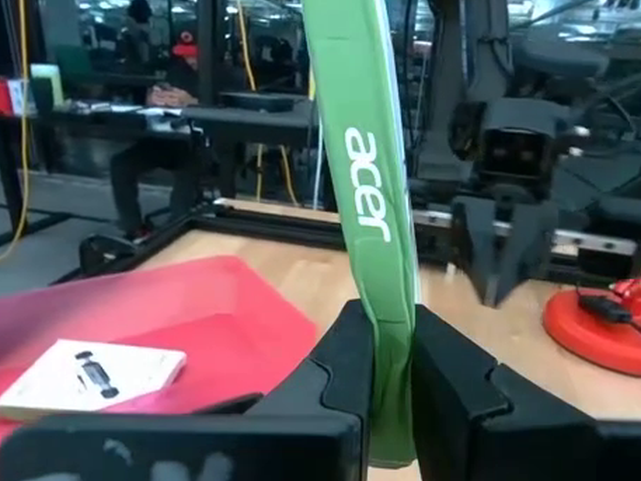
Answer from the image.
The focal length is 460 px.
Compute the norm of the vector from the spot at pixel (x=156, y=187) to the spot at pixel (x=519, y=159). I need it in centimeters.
330.2 centimeters.
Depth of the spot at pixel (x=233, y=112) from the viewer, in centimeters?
107.4 centimeters.
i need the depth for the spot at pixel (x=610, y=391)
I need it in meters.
0.427 meters.
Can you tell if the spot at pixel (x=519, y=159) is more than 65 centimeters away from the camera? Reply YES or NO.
NO.
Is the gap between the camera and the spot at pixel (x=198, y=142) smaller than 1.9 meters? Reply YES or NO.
YES.
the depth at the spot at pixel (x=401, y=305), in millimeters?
87 millimeters.
